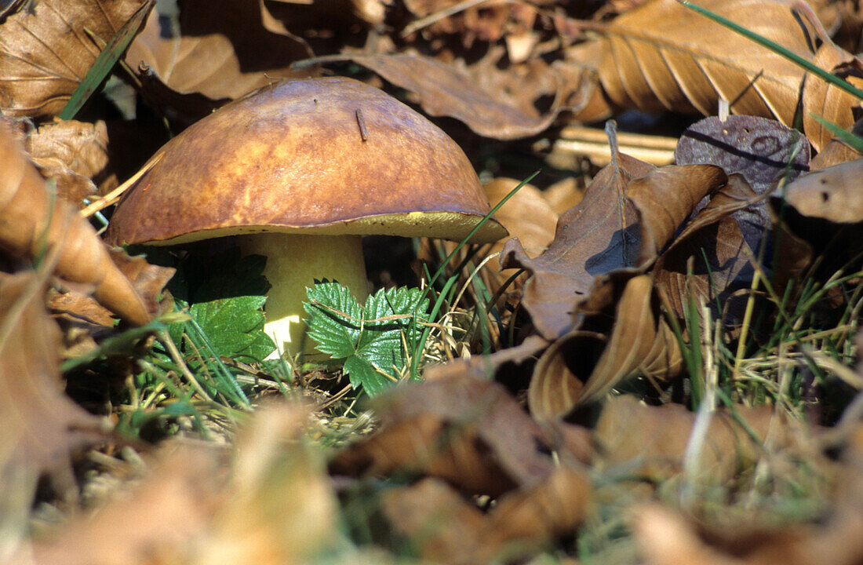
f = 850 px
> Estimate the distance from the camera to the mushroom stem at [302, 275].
9.3 inches.
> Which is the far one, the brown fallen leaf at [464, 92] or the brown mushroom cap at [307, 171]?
The brown fallen leaf.
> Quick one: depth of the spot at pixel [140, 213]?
8.2 inches.
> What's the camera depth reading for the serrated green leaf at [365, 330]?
8.9 inches.
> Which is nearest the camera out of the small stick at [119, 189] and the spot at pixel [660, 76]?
The small stick at [119, 189].
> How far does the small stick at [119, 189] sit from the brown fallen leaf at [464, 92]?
5.0 inches.
